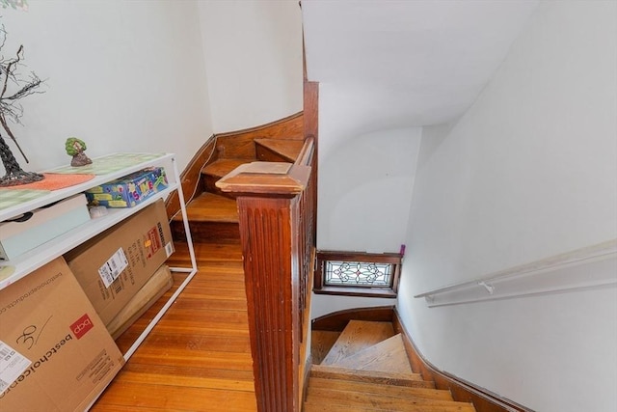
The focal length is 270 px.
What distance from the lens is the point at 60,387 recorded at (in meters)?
0.97

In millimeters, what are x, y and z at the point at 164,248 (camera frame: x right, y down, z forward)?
(-853, 251, 1619)

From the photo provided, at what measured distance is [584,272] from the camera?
33.5 inches

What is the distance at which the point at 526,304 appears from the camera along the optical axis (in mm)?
1127

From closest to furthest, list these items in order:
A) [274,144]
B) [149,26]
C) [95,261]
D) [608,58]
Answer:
[608,58] < [95,261] < [149,26] < [274,144]

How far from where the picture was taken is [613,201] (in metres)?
0.78

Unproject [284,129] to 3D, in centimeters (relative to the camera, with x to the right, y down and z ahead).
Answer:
(-23, -74, 265)

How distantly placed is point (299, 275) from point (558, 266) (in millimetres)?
890

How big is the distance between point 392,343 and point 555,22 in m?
2.89

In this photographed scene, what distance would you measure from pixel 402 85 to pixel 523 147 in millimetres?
703

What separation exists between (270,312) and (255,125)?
7.37ft

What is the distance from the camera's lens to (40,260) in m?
0.89

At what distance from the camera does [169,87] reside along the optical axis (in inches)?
80.2

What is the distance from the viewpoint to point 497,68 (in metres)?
1.38

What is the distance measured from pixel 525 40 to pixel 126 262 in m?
2.08

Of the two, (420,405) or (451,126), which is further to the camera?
(451,126)

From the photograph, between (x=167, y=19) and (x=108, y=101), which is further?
(x=167, y=19)

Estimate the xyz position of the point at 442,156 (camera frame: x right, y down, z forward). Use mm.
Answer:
(1035, -378, 2104)

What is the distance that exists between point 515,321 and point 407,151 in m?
1.83

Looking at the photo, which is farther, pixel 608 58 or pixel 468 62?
pixel 468 62

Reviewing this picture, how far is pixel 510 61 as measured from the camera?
1290 millimetres

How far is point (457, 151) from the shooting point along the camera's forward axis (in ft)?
6.10

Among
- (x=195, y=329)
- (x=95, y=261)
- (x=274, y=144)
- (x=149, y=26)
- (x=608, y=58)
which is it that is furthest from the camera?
(x=274, y=144)
